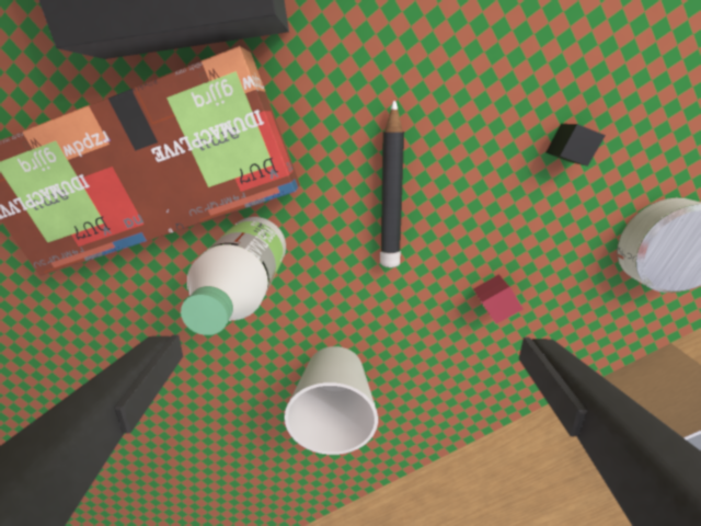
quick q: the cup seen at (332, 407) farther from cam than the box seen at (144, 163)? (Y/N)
Y.

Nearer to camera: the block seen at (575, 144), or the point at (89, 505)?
The block seen at (575, 144).

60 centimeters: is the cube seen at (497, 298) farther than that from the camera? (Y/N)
N.

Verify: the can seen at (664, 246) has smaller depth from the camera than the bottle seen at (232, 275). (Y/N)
N.

